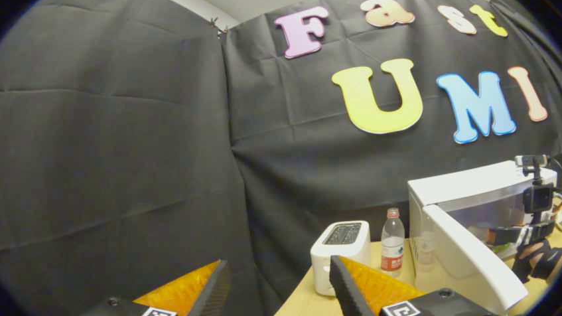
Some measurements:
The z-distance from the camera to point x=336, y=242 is 490 mm.
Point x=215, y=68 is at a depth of 977 mm.
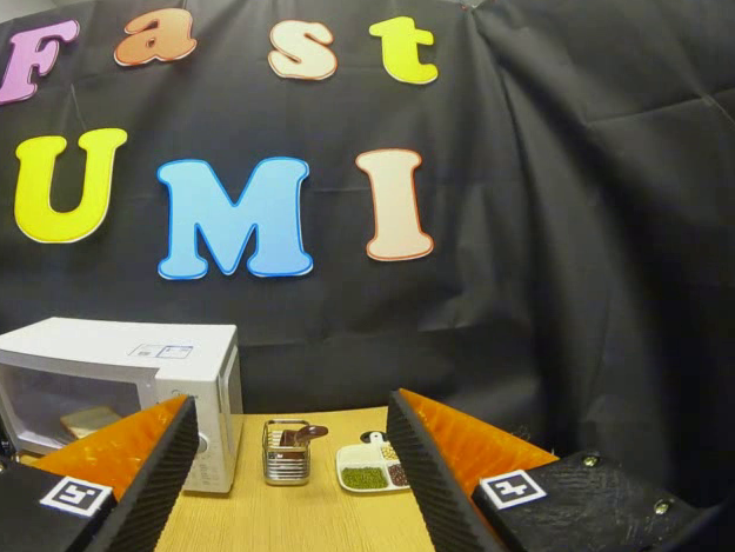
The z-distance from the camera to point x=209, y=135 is 766 mm.
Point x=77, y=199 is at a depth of 673 mm.
